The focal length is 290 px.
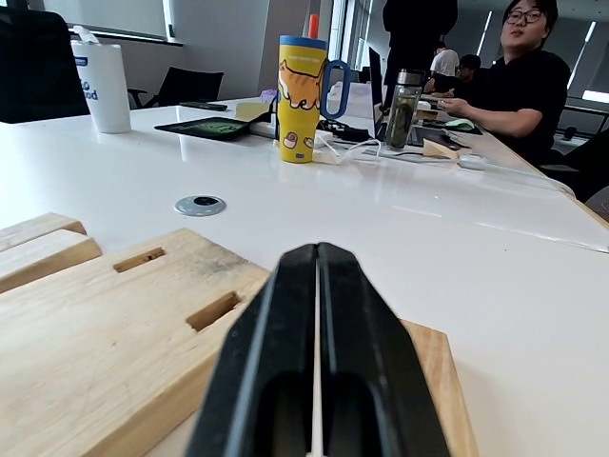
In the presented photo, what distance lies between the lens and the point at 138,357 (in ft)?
0.476

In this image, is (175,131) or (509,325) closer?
(509,325)

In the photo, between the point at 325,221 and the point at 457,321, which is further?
the point at 325,221

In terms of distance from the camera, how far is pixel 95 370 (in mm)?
137

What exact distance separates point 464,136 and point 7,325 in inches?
48.39

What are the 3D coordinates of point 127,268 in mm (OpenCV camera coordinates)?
(-134, 19, 212)

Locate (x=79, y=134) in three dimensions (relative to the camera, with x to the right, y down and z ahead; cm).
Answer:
(-47.2, -21.8, 59.0)

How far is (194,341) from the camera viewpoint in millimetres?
157

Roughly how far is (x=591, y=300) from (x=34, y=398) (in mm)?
403

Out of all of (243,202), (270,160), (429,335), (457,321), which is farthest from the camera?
(270,160)

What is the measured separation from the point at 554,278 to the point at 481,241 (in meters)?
0.079

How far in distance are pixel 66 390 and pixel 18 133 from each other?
0.683 meters

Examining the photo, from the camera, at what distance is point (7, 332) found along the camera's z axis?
14.9cm

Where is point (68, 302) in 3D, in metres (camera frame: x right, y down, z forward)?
(-0.144, 0.036, 0.172)

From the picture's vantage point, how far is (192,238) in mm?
245

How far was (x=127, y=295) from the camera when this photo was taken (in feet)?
0.597

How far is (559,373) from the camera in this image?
0.190m

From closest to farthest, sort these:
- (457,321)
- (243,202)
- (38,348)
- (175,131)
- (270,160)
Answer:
(38,348) → (457,321) → (243,202) → (270,160) → (175,131)

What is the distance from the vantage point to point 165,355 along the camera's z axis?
14.8 cm

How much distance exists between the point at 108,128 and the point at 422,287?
707mm

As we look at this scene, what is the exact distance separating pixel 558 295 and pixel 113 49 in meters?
0.817

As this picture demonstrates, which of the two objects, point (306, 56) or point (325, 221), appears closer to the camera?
point (325, 221)

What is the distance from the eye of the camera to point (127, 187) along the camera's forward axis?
385 millimetres
